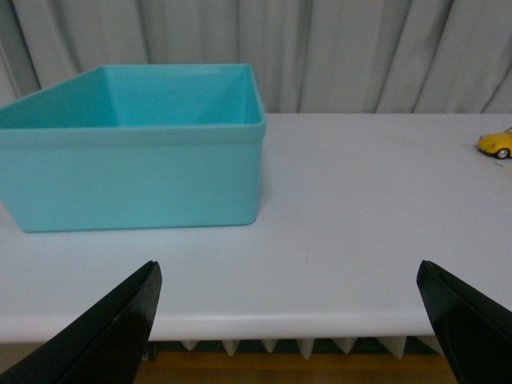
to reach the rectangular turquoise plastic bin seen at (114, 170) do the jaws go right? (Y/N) N.
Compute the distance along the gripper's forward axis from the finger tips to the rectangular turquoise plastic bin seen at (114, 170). Approx. 18.5 cm.
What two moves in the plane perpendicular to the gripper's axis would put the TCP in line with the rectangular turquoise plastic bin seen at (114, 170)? 13.6 cm left, then 5.4 cm down.
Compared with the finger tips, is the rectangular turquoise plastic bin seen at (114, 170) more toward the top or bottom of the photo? Top.
